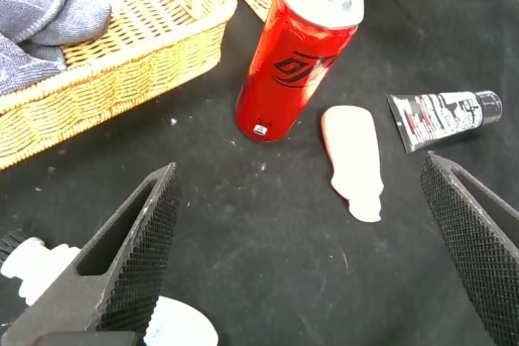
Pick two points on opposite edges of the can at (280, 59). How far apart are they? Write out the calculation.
Physical size ≈ 5.3 cm
Edge pixels: (255, 50), (324, 76)
Apparent size = √((324 - 255)² + (76 - 50)²) = 74 px
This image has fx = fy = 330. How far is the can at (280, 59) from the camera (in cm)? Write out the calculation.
Depth = focal length × physical size / apparent size = 330 × 5.3 / 74 = 23.6 cm
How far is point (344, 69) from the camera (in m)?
0.382
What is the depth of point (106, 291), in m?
0.068
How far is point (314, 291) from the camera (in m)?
0.272
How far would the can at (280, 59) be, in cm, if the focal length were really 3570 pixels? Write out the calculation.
Depth = focal length × physical size / apparent size = 3570 × 5.3 / 74 = 255.7 cm
